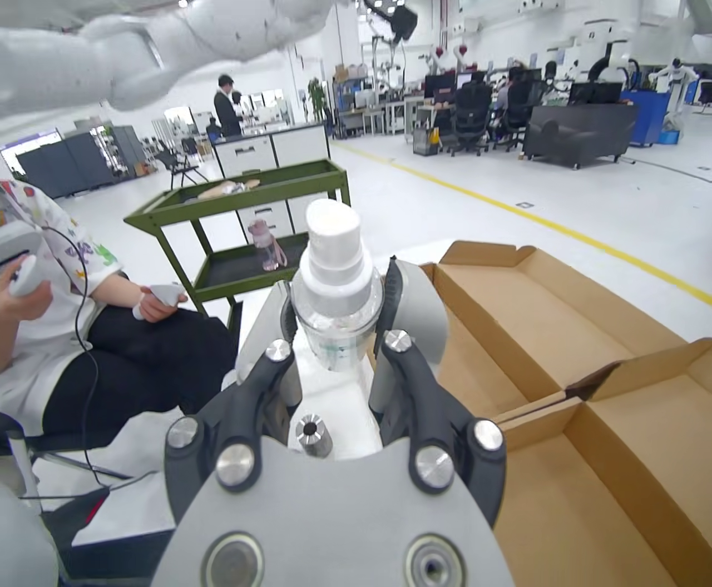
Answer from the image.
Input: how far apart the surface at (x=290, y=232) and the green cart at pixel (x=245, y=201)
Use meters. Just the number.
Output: 1.24
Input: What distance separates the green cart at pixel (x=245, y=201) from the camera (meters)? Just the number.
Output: 0.84
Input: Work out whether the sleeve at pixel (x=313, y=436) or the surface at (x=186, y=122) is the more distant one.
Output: surface at (x=186, y=122)
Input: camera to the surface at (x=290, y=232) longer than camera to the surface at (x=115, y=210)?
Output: No
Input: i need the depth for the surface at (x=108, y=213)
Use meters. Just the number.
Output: 3.68
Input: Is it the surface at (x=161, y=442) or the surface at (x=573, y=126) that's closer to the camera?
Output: surface at (x=161, y=442)
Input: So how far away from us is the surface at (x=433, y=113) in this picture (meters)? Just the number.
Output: 3.80
